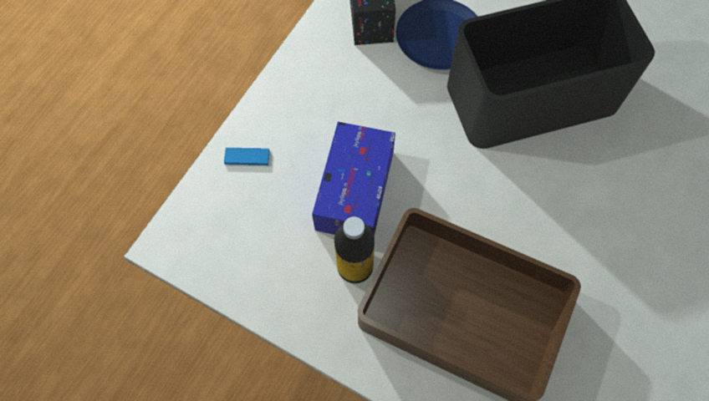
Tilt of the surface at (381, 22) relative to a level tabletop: 90 degrees
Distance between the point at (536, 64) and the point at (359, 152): 42 cm
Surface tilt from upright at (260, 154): 90 degrees
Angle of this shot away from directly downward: 24 degrees
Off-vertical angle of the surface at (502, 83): 90 degrees
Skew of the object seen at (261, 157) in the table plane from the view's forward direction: 87 degrees
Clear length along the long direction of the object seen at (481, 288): 29 cm
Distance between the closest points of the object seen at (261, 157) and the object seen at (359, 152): 12 cm
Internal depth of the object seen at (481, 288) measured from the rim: 6 cm
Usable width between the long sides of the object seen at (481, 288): 19 cm
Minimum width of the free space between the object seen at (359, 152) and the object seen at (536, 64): 14 cm
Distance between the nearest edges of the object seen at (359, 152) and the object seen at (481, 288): 3 cm
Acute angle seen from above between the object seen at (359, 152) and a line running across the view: 77 degrees
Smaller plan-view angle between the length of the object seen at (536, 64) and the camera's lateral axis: 16 degrees
